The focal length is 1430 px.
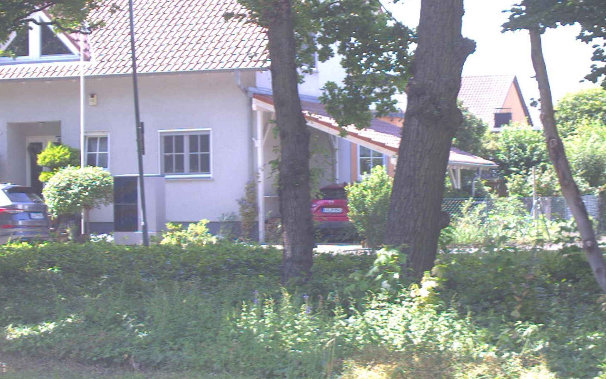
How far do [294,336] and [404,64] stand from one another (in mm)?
9512

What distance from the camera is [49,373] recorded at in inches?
465

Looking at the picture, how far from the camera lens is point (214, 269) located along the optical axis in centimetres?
1912

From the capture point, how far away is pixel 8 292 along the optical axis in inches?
673

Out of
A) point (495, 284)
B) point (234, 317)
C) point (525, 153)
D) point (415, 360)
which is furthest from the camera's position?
point (525, 153)

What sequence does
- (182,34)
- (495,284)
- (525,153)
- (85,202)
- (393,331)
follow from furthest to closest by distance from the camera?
1. (525,153)
2. (182,34)
3. (85,202)
4. (495,284)
5. (393,331)

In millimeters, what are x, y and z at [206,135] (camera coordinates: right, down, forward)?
(-2383, -1335, 35528)

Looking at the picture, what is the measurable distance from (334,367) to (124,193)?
938 inches

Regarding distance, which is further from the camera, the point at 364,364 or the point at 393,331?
the point at 393,331

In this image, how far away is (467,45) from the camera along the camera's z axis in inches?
609

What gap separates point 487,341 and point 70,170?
2616 centimetres

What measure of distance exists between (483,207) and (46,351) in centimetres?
2504

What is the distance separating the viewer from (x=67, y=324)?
13.6 meters

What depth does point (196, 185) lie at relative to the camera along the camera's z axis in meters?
35.6

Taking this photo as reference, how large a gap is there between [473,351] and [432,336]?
85 cm

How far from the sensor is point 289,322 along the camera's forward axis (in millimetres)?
13525

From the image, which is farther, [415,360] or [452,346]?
[452,346]

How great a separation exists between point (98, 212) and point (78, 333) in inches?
931

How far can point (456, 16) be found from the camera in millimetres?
15499

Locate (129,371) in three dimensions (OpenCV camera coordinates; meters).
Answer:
(-1.46, 1.53, 12.08)

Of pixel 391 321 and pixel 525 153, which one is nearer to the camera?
pixel 391 321

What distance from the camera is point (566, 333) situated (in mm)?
11203

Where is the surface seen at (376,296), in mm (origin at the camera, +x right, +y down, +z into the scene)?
(672, 977, 13156)
